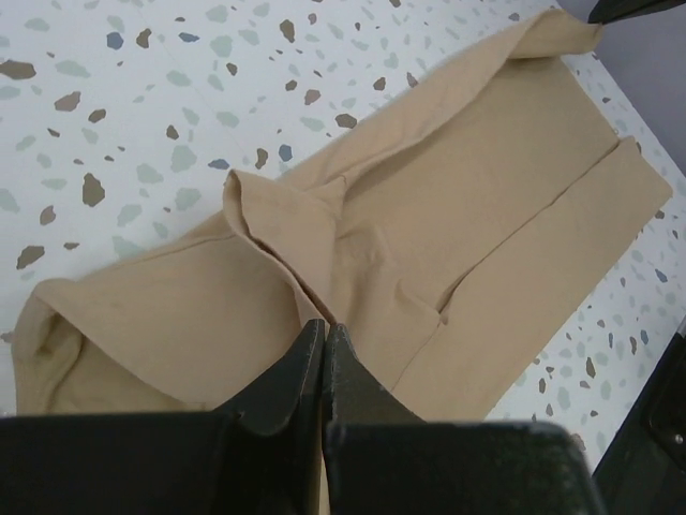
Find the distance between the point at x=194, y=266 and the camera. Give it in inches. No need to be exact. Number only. 12
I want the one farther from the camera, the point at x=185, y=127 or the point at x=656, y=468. point at x=656, y=468
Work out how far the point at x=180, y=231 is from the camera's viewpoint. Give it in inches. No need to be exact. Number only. 12
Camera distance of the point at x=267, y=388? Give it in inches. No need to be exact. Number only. 3
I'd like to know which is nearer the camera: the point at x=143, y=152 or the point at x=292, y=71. point at x=143, y=152
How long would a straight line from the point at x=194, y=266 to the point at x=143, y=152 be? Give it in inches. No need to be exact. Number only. 4
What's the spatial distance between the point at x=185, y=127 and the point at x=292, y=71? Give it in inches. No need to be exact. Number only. 4
